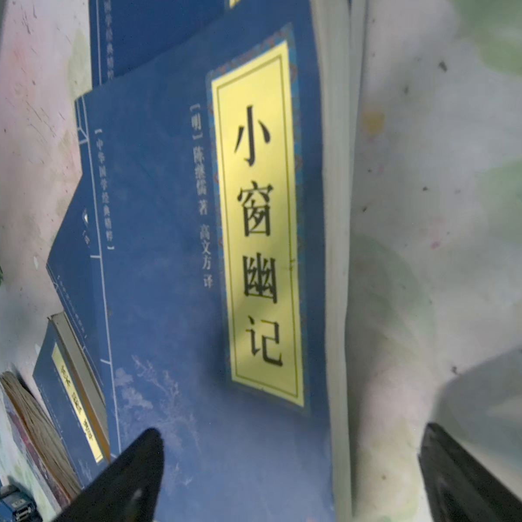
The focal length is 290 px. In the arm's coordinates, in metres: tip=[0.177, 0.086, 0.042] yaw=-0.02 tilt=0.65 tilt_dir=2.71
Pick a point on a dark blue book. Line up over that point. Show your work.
Dark blue book: pixel (202, 140)
Where the gripper would land: (328, 389)
Gap right in the image ≈ -0.037 m
Gap up in the image ≈ 0.089 m
Image right, in the arm's axes = (cos(yaw), sin(yaw)) = (cos(-0.02), sin(-0.02)) = (1.000, -0.020)
Image up, in the arm's axes = (-sin(yaw), cos(yaw)) = (0.020, 1.000)
Move = gap right · image right + gap up · image up = -0.037 · (1.000, -0.020) + 0.089 · (0.020, 1.000) = (-0.035, 0.090) m
Goal = tip + move = (0.177, 0.086) + (-0.035, 0.090) = (0.142, 0.176) m
Distance to move = √((-0.035)² + 0.090²) = 0.097 m
Lined up before the move (within 0.02 m)? 0.097 ≥ 0.02, so no
